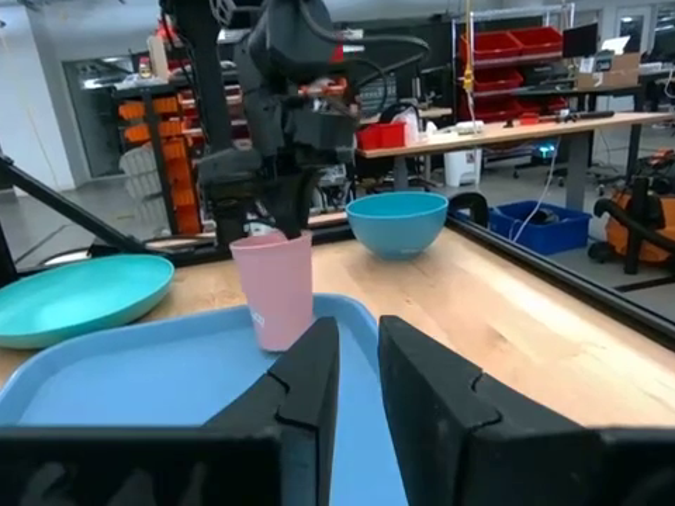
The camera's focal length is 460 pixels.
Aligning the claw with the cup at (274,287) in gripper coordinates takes 4.6 centimeters to the left and 12.4 centimeters down.
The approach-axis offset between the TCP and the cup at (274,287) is 29.6 centimeters.
